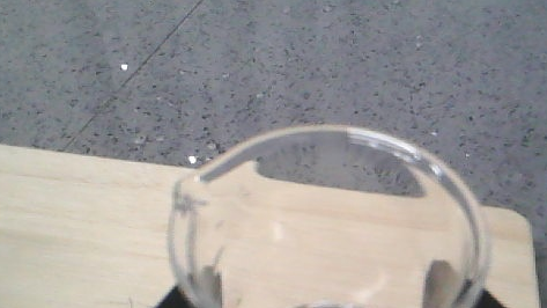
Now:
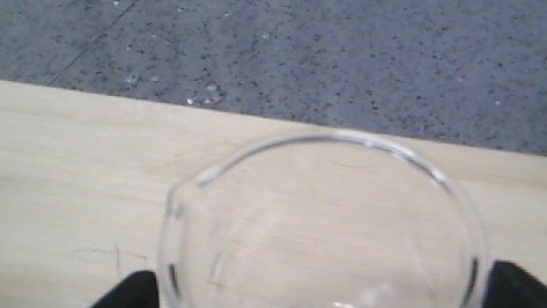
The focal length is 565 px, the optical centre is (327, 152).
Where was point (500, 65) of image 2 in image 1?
[470, 119]
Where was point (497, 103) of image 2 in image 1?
[467, 155]
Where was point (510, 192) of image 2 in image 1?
hidden
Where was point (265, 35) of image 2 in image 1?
[259, 94]
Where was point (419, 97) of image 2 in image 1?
hidden
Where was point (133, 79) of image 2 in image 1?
[141, 140]
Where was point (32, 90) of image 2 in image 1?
[53, 157]
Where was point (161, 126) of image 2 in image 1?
[167, 187]
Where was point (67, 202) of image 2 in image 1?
[87, 259]
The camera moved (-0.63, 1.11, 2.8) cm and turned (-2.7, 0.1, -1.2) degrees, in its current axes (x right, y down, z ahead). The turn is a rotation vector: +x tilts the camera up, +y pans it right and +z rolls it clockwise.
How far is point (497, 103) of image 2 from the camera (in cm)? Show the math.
In image 1: (467, 155)
Lens distortion: small
Without the rotation = (467, 155) rotated by (2.7, -0.1, 1.2) degrees = (466, 131)
Disparity in x = 466 − 497 = -31 px
Pixels from centre = 466 − 327 = 139 px
Depth = (focal length × move right − pixels from centre × move ahead) ÷ disparity = (565 × (-0.63) − 139 × 2.8) ÷ (-31) = (-355.95 − 389.2) ÷ (-31) = -745.15 ÷ (-31) = 24.0 cm
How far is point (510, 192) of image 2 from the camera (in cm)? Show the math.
In image 1: hidden, so can't triangulate
Depth ≈ 17.7 cm
